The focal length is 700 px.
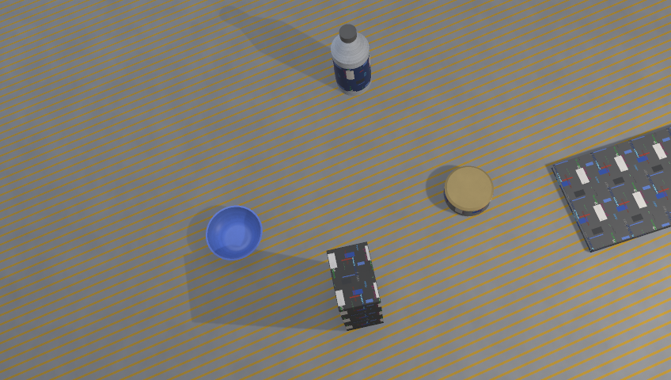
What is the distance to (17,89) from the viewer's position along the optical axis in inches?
55.90

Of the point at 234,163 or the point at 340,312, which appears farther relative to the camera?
the point at 234,163

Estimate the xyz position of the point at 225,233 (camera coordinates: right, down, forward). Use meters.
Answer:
(-0.198, 0.077, 1.264)

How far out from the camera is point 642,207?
3.943 feet

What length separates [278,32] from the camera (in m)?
1.414

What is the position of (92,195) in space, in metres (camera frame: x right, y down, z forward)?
(-0.455, 0.011, 1.318)

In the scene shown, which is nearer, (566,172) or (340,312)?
(340,312)

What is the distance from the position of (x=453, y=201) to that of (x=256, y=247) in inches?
13.81

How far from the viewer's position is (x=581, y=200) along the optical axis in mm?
1216

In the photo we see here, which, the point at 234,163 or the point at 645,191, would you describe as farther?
the point at 234,163

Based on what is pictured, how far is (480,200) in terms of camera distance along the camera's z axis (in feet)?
3.973

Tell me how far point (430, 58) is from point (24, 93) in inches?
32.08

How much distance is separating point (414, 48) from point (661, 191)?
520 millimetres

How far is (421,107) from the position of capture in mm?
1325

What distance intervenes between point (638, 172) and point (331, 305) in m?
0.581

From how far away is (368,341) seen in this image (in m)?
1.175

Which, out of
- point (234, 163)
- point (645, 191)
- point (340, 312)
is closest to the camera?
point (340, 312)

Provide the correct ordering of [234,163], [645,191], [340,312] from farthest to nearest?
[234,163] > [645,191] > [340,312]

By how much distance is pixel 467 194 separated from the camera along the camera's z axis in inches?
47.92

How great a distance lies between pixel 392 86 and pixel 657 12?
531 millimetres

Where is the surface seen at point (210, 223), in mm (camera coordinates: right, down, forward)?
(-223, 60, 1249)

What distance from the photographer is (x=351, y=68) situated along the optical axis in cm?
125.4

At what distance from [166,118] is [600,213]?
0.817m
